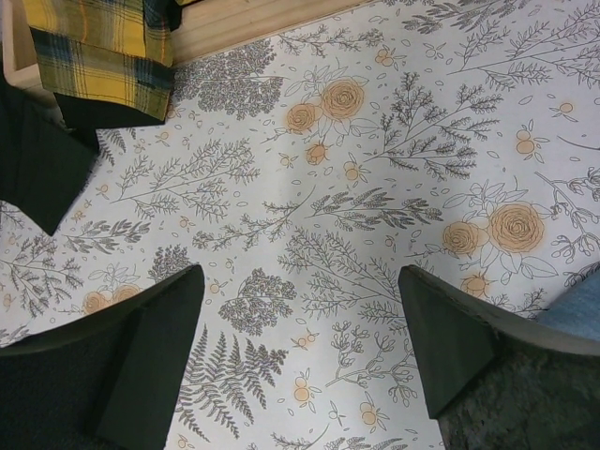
### Of the two, point column 531, row 298 and point column 130, row 96, which is closest to the camera?
Point column 531, row 298

### Need depth of point column 189, row 240 from the camera.
356 millimetres

### Find out if point column 35, row 128 is farther than 900 millimetres from the camera
Write 1 for yes and 0 for no.
0

### What's the distance to point column 175, row 427 from the camera position?
335 millimetres

### In this picture, how far from the camera is point column 264, row 389?
318 millimetres

